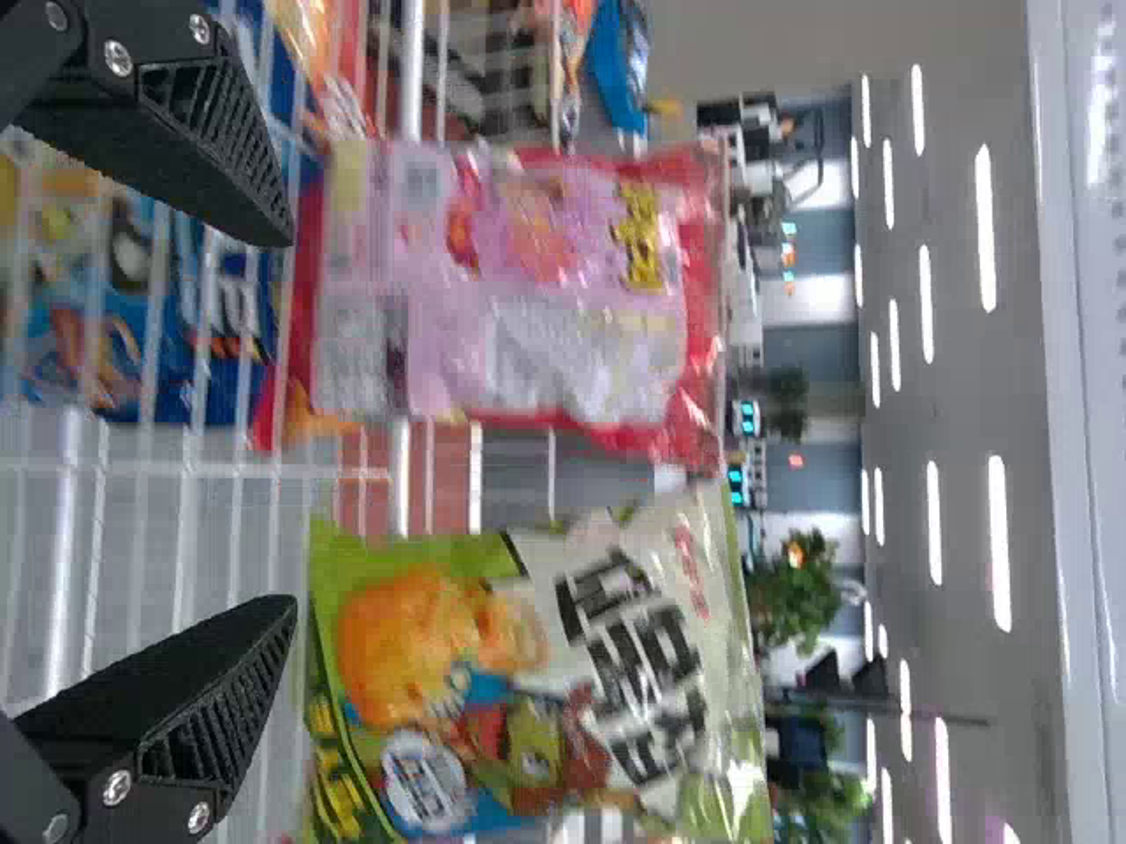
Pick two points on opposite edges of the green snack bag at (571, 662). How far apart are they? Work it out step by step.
Real size ~ 20.8 cm
Edge pixels: (306, 664), (751, 661)
Apparent size = sqrt((751 - 306)**2 + (664 - 661)**2) = 445 px
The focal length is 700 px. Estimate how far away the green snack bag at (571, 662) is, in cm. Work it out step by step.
Depth = focal length * real size / apparent size = 700 * 20.8 / 445 = 32.7 cm
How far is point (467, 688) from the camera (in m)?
0.309
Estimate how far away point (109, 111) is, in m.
0.106
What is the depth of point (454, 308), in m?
0.311
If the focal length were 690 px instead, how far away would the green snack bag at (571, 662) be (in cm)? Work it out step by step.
Depth = focal length * real size / apparent size = 690 * 20.8 / 445 = 32.3 cm
